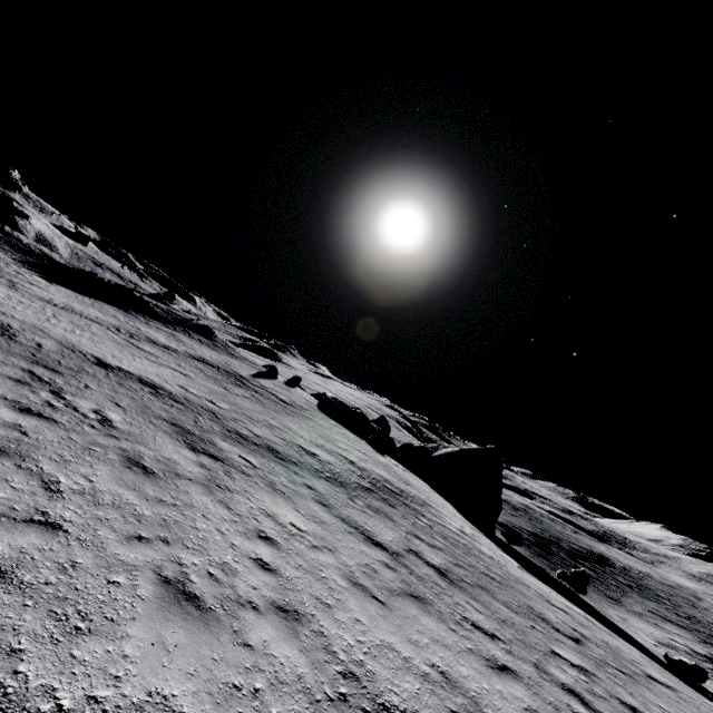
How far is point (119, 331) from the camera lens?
24.4 metres

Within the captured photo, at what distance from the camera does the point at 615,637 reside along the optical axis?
13.8m

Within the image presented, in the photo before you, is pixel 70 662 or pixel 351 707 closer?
pixel 70 662

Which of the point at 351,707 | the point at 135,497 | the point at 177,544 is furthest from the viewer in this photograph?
the point at 135,497

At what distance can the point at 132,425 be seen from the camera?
1033 cm

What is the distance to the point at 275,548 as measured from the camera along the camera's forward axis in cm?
776

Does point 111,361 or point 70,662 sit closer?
point 70,662

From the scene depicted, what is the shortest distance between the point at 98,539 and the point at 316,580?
4.08 meters

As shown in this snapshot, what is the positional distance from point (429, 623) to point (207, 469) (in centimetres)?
671

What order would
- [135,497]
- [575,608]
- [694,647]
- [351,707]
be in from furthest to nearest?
[694,647], [575,608], [135,497], [351,707]

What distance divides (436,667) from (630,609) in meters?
54.7

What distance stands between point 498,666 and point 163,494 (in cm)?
802

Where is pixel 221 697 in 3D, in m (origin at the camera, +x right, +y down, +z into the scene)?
(-1.56, 3.94, 4.11)

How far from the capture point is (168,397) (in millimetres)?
14992

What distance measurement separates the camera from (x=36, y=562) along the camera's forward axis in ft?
15.1

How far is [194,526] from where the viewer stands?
7066 millimetres

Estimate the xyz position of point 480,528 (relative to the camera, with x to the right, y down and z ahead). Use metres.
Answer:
(8.37, 11.60, 24.02)

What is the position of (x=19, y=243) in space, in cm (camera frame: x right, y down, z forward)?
(-4035, -1354, 4269)

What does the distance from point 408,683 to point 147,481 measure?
6320mm

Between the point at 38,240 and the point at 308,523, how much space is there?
6017 centimetres

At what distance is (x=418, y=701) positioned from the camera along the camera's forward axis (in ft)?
18.2

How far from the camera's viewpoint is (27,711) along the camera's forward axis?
10.4 feet
